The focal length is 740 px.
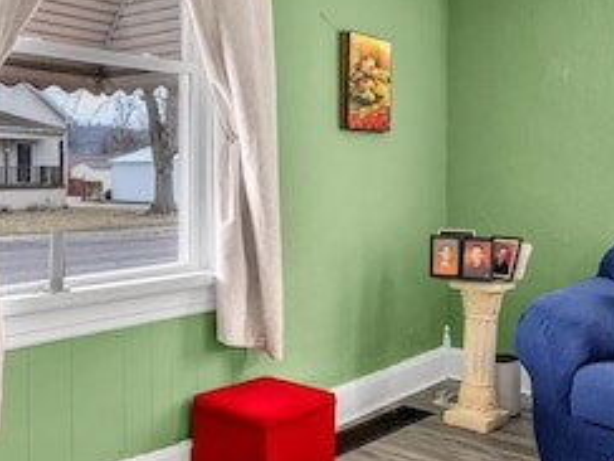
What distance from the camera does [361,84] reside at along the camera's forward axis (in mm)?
3773

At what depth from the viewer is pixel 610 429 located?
9.45ft

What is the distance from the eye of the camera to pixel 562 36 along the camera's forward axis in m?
4.02

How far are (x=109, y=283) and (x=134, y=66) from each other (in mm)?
829

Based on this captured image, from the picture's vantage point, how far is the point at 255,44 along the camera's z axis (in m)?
2.99

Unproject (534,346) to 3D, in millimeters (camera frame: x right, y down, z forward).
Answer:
(971, 485, 3080)

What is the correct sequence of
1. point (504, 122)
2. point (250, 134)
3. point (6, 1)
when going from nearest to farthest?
point (6, 1)
point (250, 134)
point (504, 122)

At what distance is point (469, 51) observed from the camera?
14.5 ft

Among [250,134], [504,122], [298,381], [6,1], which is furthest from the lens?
[504,122]

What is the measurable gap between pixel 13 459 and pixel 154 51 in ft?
5.16

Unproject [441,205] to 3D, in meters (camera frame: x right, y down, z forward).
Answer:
(0.85, -0.16, 4.56)

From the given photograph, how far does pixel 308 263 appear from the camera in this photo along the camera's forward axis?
3590mm

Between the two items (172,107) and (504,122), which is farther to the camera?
(504,122)

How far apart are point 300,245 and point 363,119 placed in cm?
78

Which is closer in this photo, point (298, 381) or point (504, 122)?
point (298, 381)

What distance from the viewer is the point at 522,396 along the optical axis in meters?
4.05

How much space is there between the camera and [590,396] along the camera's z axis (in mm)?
2892

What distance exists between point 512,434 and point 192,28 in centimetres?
239

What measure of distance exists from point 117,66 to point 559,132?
2.49 meters

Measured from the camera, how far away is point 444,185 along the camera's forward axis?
457 cm

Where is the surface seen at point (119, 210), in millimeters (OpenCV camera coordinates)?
(-692, -81, 2819)

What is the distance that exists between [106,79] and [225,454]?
1472 millimetres
